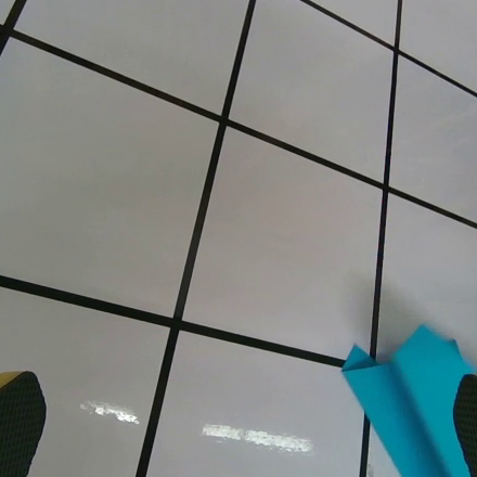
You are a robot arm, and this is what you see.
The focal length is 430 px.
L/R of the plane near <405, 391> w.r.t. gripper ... right
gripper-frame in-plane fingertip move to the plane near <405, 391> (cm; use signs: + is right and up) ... (7.9, -9.0)
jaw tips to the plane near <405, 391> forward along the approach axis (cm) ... 8.6
